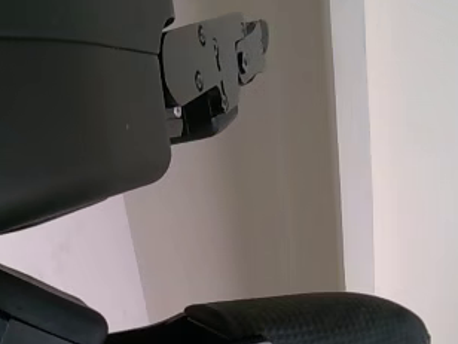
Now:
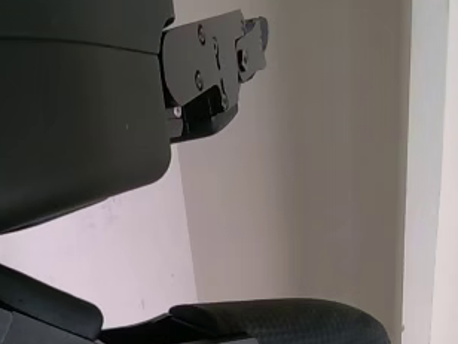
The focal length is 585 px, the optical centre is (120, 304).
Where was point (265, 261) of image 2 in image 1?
[210, 294]
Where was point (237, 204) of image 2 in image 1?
[178, 242]
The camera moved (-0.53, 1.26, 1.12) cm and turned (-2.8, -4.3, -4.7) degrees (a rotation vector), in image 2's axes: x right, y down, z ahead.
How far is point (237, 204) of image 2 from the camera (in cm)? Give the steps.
Match in image 1: (178, 242)
Lens distortion: small
Corrected for the turn = (178, 242) rotated by (2.8, 4.3, 4.7) degrees = (229, 219)
Disparity in y = 219 - 204 = 15 px
Pixels from centre = 219 - 304 = -85 px
Depth = (focal length × move down - pixels from centre × move ahead) / disparity = (585 × 1.26 - (-85) × 1.12) / 15 = (737.1 - (-95.2)) / 15 = 832.3 / 15 = 55.5 cm
